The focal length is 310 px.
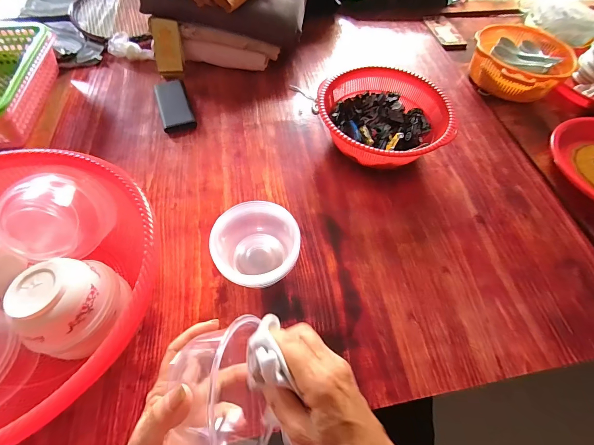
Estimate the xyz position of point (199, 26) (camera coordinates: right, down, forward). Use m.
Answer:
(-0.214, -0.431, 0.678)

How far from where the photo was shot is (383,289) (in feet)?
1.487

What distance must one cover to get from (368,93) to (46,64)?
655mm

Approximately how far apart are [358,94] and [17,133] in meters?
0.633

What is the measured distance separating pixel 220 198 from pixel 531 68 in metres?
0.732

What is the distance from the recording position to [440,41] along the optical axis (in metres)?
0.828

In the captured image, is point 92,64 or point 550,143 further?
point 92,64

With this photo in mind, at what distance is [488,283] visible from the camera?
465 millimetres

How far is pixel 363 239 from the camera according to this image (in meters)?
0.498

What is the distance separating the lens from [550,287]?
0.464 metres

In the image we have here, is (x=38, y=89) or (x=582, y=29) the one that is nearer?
(x=38, y=89)

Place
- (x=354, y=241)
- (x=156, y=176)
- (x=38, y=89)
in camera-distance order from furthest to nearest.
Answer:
(x=38, y=89)
(x=156, y=176)
(x=354, y=241)

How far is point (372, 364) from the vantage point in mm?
403

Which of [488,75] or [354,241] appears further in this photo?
[488,75]

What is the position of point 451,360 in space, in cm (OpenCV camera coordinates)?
(20.7, 18.4, 40.8)

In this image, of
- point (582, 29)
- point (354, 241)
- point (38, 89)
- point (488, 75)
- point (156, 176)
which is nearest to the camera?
point (354, 241)

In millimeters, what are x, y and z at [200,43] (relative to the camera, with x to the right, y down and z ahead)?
(-218, -406, 698)

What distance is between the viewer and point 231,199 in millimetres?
530

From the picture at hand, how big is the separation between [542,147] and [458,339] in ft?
1.482

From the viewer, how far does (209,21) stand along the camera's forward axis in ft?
2.196

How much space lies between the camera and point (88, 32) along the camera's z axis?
0.769 metres

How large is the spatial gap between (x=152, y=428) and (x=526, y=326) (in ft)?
1.566

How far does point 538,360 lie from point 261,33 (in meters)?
0.775
